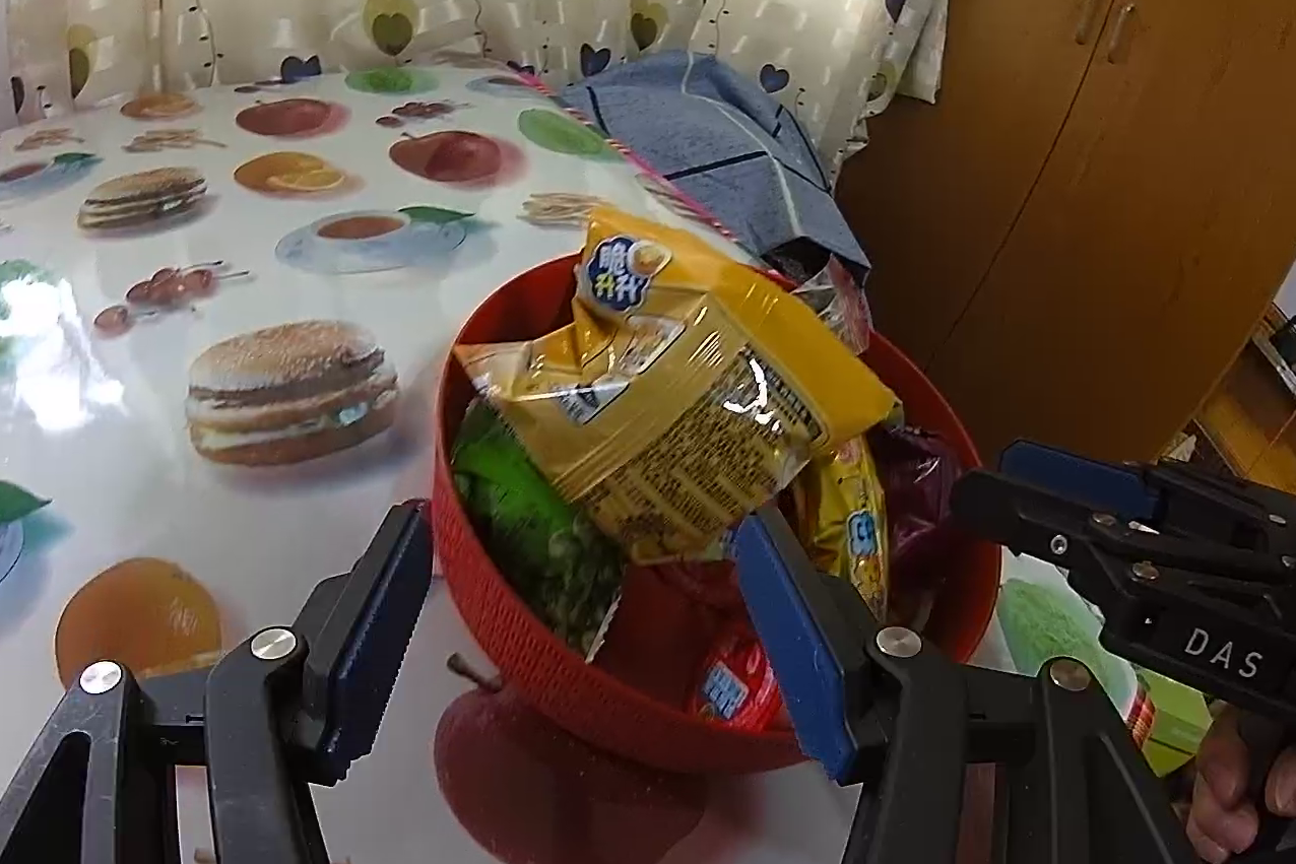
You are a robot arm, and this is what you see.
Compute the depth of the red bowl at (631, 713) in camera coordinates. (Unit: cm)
around 13.4 cm

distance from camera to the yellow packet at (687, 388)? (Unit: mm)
around 155 mm

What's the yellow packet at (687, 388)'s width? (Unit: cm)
around 7.9 cm

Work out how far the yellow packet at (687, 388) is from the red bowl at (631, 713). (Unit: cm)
around 8.3 cm

